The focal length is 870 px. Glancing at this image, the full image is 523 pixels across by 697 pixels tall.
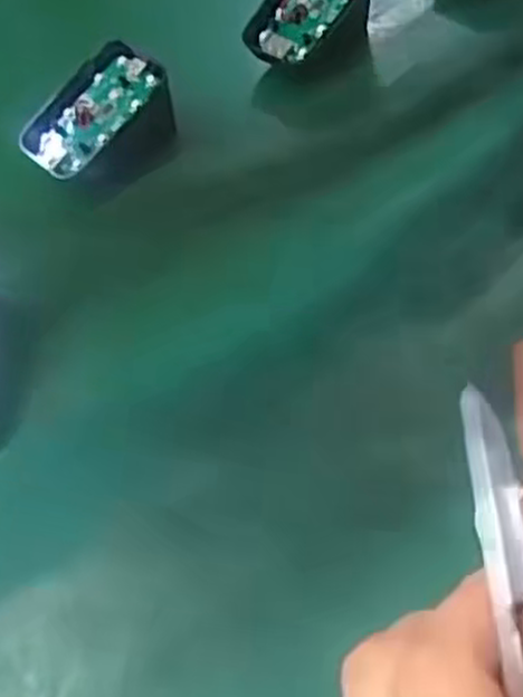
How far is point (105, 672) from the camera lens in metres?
0.30

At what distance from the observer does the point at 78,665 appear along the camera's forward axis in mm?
299

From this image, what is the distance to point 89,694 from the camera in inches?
11.68

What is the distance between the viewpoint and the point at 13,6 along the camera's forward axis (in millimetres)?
588

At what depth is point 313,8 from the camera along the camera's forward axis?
420mm

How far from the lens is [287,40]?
414 mm

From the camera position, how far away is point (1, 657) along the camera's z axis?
0.30 m

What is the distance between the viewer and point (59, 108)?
1.316 feet

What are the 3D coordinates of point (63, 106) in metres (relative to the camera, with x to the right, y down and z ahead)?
(-0.092, -0.113, 0.402)

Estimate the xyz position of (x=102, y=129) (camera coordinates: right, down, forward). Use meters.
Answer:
(-0.072, -0.100, 0.390)

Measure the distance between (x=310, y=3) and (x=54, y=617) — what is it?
29.9cm

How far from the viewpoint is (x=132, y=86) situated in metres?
0.39

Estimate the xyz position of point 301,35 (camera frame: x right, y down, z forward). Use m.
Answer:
(0.020, -0.156, 0.416)
